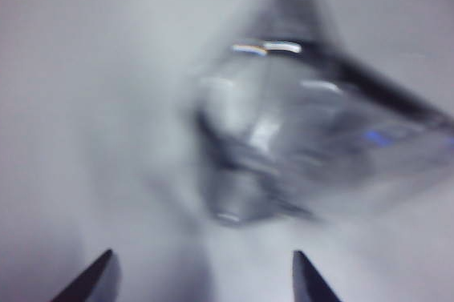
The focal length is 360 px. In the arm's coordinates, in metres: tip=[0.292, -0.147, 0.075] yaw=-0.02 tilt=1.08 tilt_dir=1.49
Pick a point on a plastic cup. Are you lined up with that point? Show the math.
Plastic cup: pixel (297, 134)
Spot straight below the gripper: (197, 285)
Gap right in the image ~ 0.044 m
Gap up in the image ~ 0.069 m
Image right, in the arm's axes = (cos(yaw), sin(yaw)) = (cos(-0.02), sin(-0.02)) = (1.000, -0.020)
Image up, in the arm's axes = (-sin(yaw), cos(yaw)) = (0.020, 1.000)
Move = gap right * image right + gap up * image up = 0.044 * (1.000, -0.020) + 0.069 * (0.020, 1.000) = (0.045, 0.068) m
New position = tip + move = (0.292, -0.147) + (0.045, 0.068) = (0.337, -0.079) m
Distance to move = sqrt(0.045**2 + 0.068**2) = 0.082 m
Lined up (within 0.02 m)? 0.082 >= 0.02, so no
